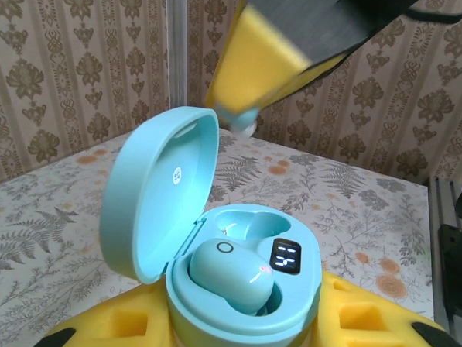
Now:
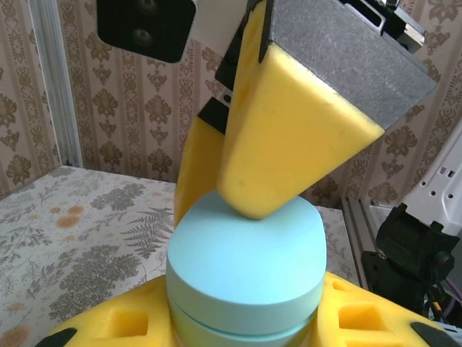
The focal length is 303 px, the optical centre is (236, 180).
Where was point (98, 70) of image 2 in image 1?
[212, 32]
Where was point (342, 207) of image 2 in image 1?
[429, 185]
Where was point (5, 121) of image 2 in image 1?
[136, 71]
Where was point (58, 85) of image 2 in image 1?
[177, 45]
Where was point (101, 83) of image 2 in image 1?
[212, 44]
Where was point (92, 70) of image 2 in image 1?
[206, 33]
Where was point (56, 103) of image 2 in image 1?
[174, 60]
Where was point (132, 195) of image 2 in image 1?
[225, 144]
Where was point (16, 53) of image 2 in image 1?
[151, 14]
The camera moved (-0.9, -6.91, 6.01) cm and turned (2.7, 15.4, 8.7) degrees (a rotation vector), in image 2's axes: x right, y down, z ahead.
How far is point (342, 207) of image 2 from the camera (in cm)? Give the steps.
Match in image 1: (429, 185)
Lens distortion: small
With the camera's turn undone = (429, 185) rotated by (-2.7, -15.4, -8.7) degrees = (329, 178)
Parallax in y = 178 - 207 = -29 px
Pixels from centre = 178 - 180 = -2 px
Depth = (focal length * move down - pixels from centre * move ahead) / parallax = (303 * (-6.91) - (-2) * 6.01) / (-29) = (-2093.73 - (-12.02)) / (-29) = -2081.71 / (-29) = 71.8 cm
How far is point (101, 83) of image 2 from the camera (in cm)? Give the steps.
Match in image 1: (212, 44)
Lens distortion: small
With the camera's turn undone = (212, 44) rotated by (-2.7, -15.4, -8.7) degrees = (107, 64)
Parallax in y = 64 - 83 = -19 px
Pixels from centre = 64 - 180 = -116 px
Depth = (focal length * move down - pixels from centre * move ahead) / parallax = (303 * (-6.91) - (-116) * 6.01) / (-19) = (-2093.73 - (-697.16)) / (-19) = -1396.57 / (-19) = 73.5 cm
